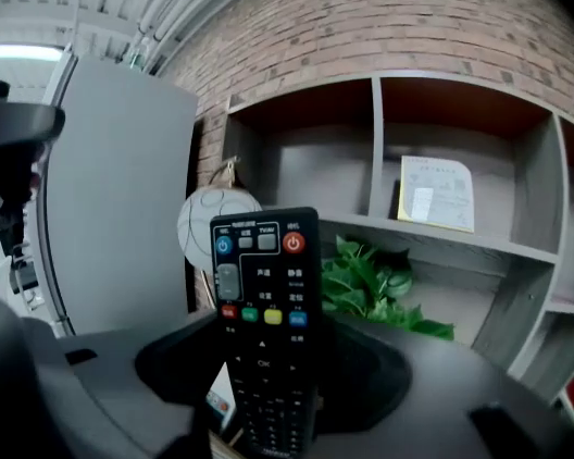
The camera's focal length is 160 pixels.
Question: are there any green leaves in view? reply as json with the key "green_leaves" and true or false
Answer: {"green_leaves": true}

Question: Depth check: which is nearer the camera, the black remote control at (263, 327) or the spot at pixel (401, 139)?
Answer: The black remote control at (263, 327).

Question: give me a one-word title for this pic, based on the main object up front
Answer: remote

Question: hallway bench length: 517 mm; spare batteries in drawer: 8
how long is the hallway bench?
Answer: 517 mm

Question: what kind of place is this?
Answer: indoors, brick wall with shelving

